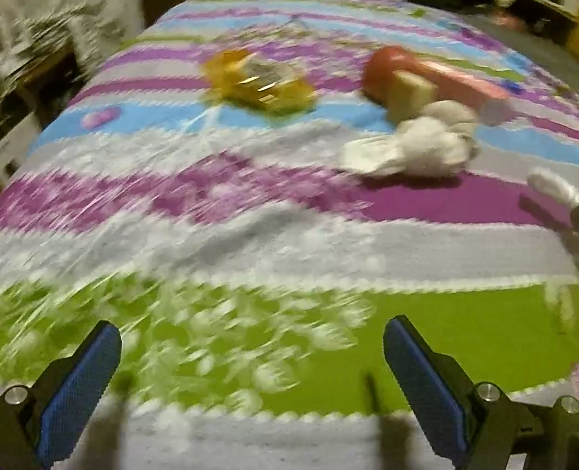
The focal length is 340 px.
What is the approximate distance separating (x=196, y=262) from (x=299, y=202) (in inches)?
2.78

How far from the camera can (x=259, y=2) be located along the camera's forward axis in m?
0.74

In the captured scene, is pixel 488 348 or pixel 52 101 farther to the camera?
pixel 52 101

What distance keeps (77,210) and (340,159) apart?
18.6cm

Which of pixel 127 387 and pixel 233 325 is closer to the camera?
pixel 127 387

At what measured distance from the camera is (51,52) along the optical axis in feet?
2.72

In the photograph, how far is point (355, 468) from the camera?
0.10m

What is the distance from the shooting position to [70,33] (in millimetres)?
844

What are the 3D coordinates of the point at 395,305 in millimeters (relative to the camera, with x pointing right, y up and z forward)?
(52, -34, 156)

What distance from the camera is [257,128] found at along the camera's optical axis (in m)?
0.27

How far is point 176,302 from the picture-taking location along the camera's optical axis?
148mm

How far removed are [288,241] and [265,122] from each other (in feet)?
0.46

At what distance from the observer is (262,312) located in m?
0.15

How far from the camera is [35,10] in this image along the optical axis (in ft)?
2.48

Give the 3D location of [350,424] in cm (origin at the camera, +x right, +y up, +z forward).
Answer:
(2.6, -7.4, 11.6)

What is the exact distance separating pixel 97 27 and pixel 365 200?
139.9 cm

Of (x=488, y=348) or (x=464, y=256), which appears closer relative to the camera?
(x=488, y=348)

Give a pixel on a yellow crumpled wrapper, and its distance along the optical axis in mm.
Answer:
[259, 82], 279 mm
